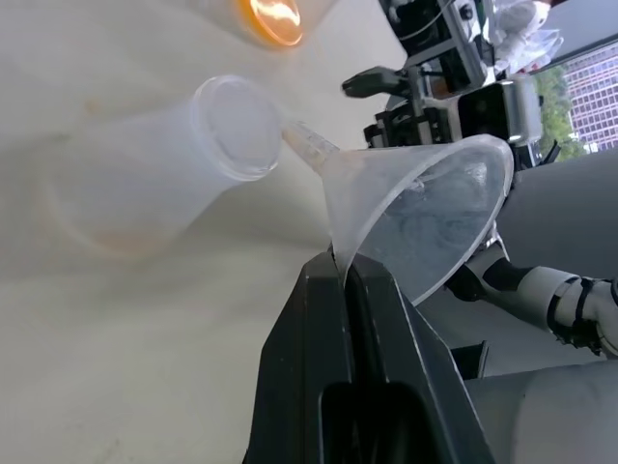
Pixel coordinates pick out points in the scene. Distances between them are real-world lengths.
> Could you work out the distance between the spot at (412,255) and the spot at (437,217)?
1.6 centimetres
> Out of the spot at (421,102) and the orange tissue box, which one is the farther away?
The camera can't see the orange tissue box from here.
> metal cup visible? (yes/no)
No
